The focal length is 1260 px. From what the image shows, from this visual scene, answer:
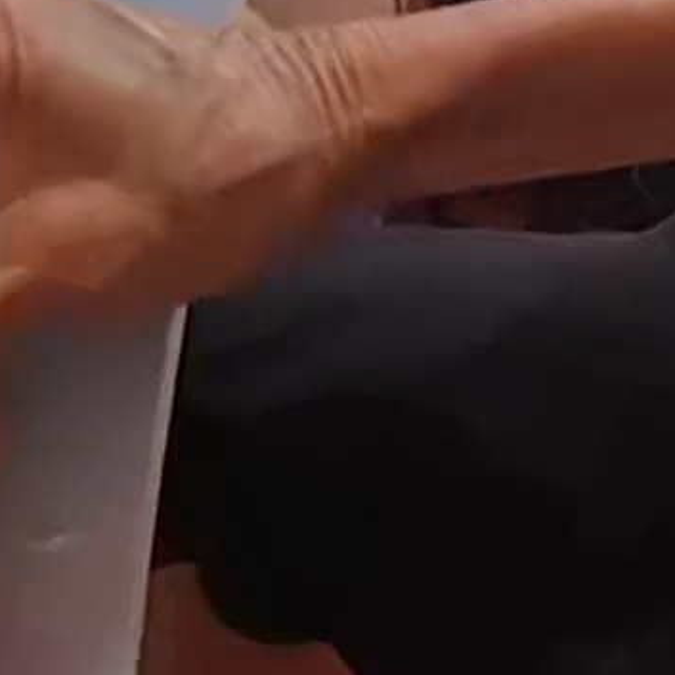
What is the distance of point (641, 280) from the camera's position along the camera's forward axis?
0.40 meters

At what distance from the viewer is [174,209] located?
0.711 ft

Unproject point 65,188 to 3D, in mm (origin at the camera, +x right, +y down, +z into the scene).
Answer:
(-44, -25, 214)

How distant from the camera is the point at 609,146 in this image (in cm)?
26.8

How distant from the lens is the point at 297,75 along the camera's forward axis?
23.4cm

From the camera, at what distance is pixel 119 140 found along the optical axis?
0.21 metres

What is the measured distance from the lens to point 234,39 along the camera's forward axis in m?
0.23

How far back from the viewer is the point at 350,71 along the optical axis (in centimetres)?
23.6

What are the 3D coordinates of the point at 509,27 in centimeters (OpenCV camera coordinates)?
(3.4, -6.2, 24.8)

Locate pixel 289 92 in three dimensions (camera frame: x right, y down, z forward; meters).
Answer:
(-0.009, -0.045, 0.231)

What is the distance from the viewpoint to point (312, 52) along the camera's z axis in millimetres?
239

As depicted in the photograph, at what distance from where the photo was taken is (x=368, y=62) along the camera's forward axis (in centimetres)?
23.7

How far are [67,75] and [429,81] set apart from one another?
68mm
